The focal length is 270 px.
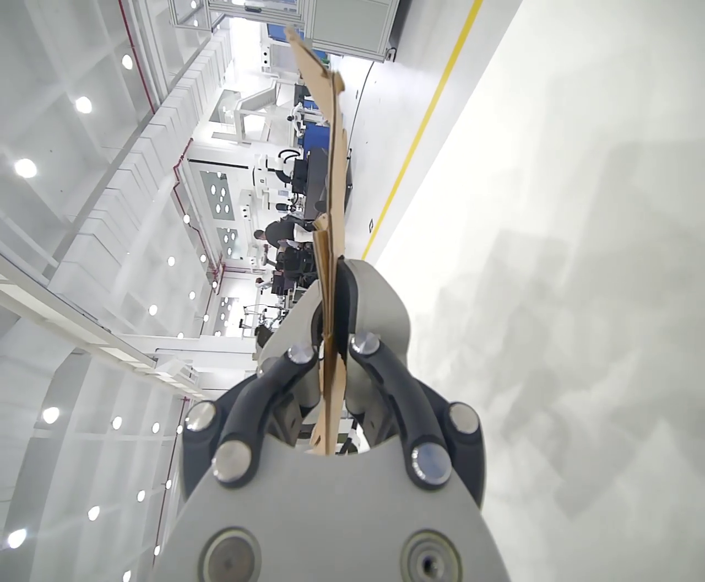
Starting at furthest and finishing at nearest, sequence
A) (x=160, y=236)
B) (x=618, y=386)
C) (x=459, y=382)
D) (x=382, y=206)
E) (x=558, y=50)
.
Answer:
1. (x=160, y=236)
2. (x=382, y=206)
3. (x=459, y=382)
4. (x=558, y=50)
5. (x=618, y=386)

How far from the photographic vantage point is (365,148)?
10.517ft

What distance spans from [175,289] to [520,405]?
7.672 meters

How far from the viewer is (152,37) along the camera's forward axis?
168.78 inches

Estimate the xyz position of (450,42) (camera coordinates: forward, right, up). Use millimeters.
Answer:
(1430, 638, 1379)

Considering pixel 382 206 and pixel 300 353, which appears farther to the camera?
pixel 382 206

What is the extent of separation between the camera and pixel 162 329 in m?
5.961

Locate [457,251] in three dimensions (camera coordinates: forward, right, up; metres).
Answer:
(0.298, 0.132, 0.032)

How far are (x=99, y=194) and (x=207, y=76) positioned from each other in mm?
3773

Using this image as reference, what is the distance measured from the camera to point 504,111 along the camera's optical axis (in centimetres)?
23.1

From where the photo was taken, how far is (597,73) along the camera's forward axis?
0.483ft

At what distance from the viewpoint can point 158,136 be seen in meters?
4.787

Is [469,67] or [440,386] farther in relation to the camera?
[469,67]

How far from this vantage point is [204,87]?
5.751 meters

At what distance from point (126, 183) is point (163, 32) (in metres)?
3.135

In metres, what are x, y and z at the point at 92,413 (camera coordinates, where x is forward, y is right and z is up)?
(4.193, -4.254, -2.312)

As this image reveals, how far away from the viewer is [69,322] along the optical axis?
3513 mm

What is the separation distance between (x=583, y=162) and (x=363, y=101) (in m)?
4.116

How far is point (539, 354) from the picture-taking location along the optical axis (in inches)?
7.43

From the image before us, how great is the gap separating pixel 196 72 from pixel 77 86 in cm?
260.2

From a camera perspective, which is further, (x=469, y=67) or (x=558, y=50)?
(x=469, y=67)

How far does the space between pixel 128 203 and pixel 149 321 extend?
2.495 meters

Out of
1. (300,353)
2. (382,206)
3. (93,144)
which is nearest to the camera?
(300,353)
